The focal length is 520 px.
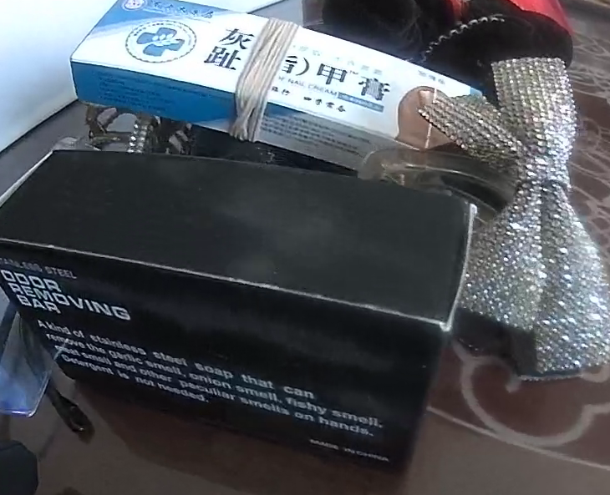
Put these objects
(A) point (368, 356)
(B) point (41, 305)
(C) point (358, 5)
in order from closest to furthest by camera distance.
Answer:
(A) point (368, 356), (B) point (41, 305), (C) point (358, 5)

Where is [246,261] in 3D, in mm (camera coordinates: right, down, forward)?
(-10, 2, 87)

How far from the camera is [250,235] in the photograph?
91 mm

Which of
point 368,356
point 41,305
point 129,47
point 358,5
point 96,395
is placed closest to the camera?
point 368,356

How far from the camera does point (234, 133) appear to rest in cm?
17.6

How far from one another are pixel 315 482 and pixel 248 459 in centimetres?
1.8

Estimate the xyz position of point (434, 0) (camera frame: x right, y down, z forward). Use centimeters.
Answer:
(6.1, -13.0, 23.7)

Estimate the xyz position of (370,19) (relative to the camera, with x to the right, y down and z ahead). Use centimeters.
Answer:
(2.4, -9.8, 20.3)

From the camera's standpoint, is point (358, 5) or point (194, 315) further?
point (358, 5)

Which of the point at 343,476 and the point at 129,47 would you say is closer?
the point at 343,476

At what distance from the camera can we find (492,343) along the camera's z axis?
13.7cm

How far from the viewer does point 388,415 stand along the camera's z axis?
0.096m

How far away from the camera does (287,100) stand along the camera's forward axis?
0.162m

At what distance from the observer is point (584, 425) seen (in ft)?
0.387

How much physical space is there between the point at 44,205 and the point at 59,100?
0.625 feet

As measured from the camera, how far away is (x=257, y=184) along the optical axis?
0.102m

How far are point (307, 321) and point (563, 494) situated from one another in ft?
0.269

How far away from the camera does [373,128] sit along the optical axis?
0.164 m

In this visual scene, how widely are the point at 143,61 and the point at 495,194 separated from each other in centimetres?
11.9

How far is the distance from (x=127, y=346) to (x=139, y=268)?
0.031m

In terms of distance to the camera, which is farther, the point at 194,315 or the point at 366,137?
the point at 366,137

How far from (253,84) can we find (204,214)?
0.080 m

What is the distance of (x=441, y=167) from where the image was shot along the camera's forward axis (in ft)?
0.425
